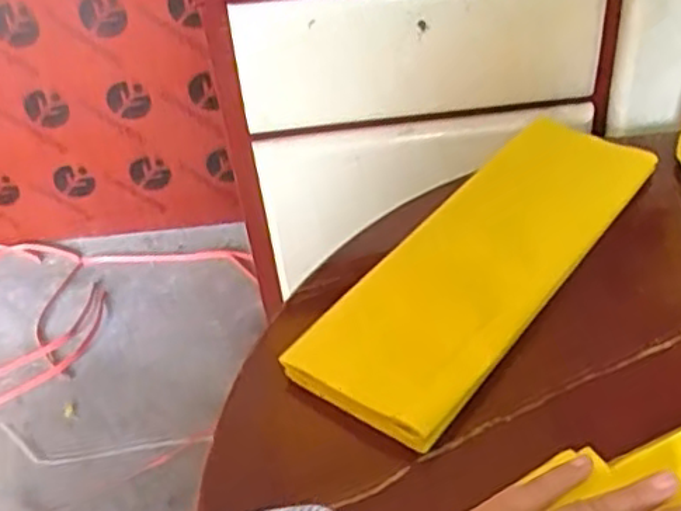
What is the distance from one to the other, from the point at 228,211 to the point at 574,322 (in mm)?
983

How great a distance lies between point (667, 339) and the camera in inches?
21.38

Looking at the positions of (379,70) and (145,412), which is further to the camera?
(145,412)

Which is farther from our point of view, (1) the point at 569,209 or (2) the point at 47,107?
(2) the point at 47,107

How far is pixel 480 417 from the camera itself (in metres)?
0.506

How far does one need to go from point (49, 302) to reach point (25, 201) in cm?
19.9

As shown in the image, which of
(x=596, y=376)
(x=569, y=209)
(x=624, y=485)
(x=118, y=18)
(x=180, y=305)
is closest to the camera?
(x=624, y=485)

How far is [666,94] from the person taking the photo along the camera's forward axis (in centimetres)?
75.7

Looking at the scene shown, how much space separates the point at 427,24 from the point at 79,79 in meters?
0.733

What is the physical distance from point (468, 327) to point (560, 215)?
140 millimetres

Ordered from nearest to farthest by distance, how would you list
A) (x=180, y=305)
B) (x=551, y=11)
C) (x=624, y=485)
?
(x=624, y=485)
(x=551, y=11)
(x=180, y=305)

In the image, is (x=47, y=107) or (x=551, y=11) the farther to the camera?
(x=47, y=107)

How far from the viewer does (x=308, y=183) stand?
0.802 metres

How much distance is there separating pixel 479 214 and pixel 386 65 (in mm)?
191

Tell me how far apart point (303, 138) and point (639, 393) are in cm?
41.2

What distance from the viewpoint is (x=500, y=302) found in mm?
549

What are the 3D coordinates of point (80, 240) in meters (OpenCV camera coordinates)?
(-0.478, -0.027, 1.470)

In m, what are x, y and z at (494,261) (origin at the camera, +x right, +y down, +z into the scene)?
(0.111, 0.005, 0.575)

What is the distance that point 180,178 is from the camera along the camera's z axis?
4.645 feet

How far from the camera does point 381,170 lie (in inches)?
31.43

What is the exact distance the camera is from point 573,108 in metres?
0.777

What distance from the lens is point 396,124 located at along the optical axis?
775 millimetres

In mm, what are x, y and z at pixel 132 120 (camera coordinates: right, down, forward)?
(-344, -224, 1320)
